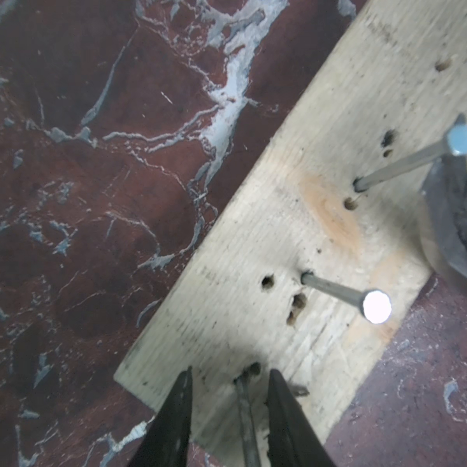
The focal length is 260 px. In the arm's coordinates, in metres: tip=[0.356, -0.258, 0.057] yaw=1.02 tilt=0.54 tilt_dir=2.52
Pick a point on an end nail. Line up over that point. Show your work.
End nail: at (245, 408)
Going straight down, the gripper lands at: (229, 376)
Gap right in the image: about 0.004 m
Gap up in the image: about -0.003 m
Image right, in the arm's axes = (cos(yaw), sin(yaw)) = (cos(1.02), sin(1.02)) = (0.523, 0.852)
Image up, in the arm's axes = (-sin(yaw), cos(yaw)) = (-0.852, 0.523)
Move = gap right * image right + gap up * image up = 0.004 * (0.523, 0.852) + (-0.003) * (-0.852, 0.523) = (0.005, 0.002) m
Target = tip + move = (0.356, -0.258) + (0.005, 0.002) = (0.361, -0.256) m
Length of the move = sqrt(0.005^2 + 0.002^2) = 0.005 m
Already lined up (within 0.02 m)? 0.005 < 0.02, so yes
